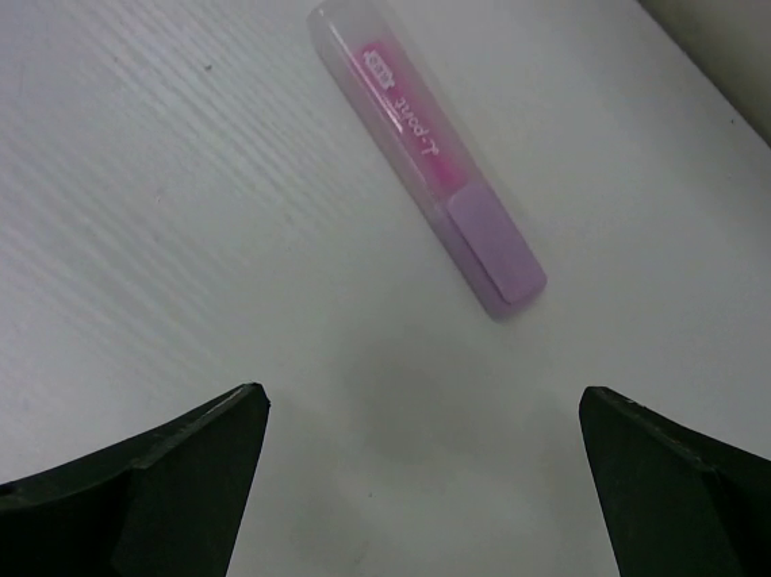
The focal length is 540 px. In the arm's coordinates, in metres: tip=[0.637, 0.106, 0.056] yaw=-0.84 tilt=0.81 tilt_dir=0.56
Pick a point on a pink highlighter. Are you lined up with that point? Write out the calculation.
Pink highlighter: pixel (360, 50)
Going straight down, the gripper lands at: (401, 374)
Gap right in the image ≈ -0.014 m
Gap up in the image ≈ 0.109 m
Image right, in the arm's axes = (cos(yaw), sin(yaw)) = (cos(-0.84), sin(-0.84)) = (0.667, -0.745)
Image up, in the arm's axes = (-sin(yaw), cos(yaw)) = (0.745, 0.667)
Move = gap right × image right + gap up × image up = -0.014 × (0.667, -0.745) + 0.109 × (0.745, 0.667) = (0.072, 0.083) m
Target = tip + move = (0.637, 0.106) + (0.072, 0.083) = (0.709, 0.189) m
Distance to move = √(0.072² + 0.083²) = 0.110 m
Lined up (within 0.02 m)? 0.110 ≥ 0.02, so no
